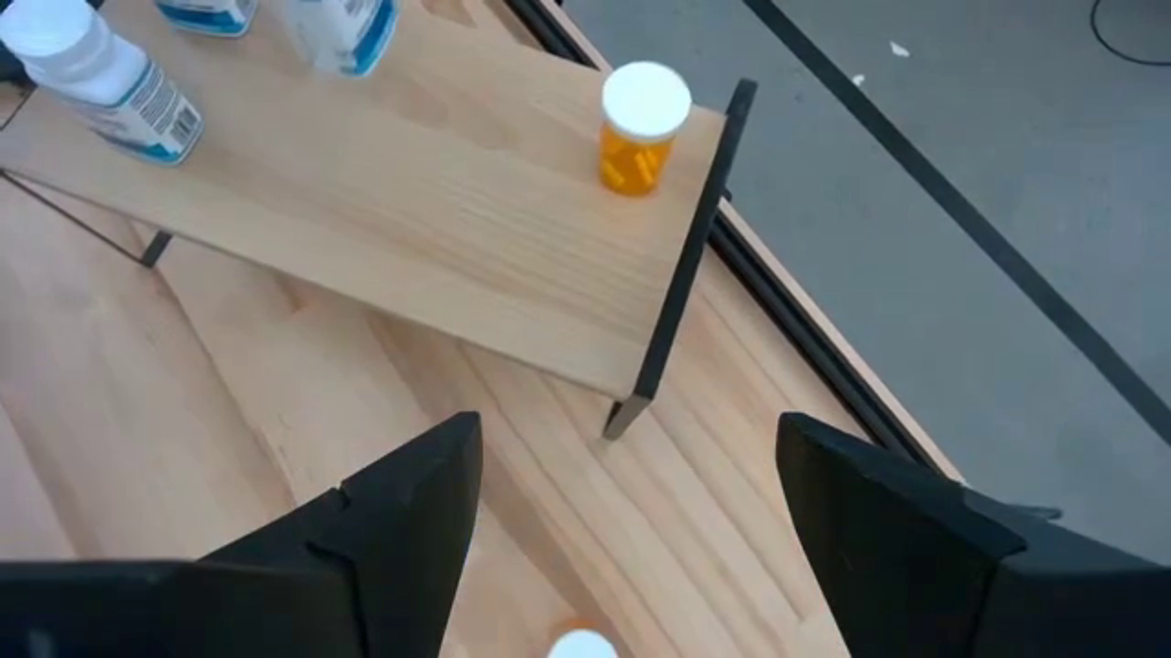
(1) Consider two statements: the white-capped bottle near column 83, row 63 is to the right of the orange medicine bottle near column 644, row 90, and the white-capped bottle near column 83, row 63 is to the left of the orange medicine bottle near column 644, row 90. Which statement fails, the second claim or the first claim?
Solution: the first claim
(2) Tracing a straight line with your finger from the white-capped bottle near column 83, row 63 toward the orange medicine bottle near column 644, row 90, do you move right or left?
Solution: right
